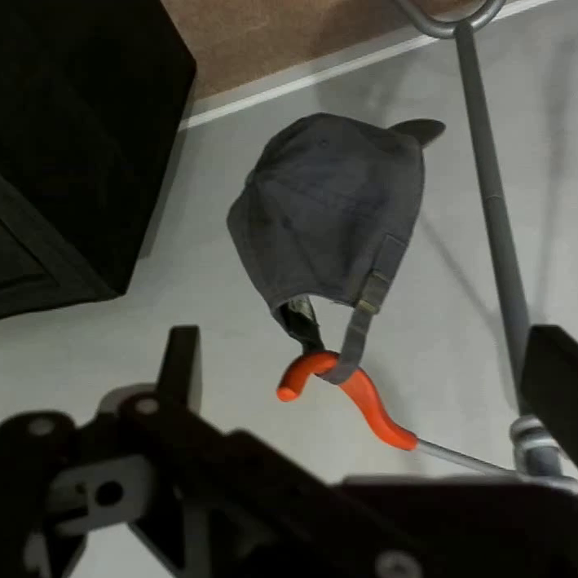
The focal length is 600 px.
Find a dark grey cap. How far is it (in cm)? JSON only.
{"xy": [321, 218], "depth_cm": 42.5}
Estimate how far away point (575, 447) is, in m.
0.137
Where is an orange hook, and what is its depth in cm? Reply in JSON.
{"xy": [314, 364], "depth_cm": 40.4}
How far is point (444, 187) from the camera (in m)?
1.020
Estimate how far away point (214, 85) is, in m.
1.526
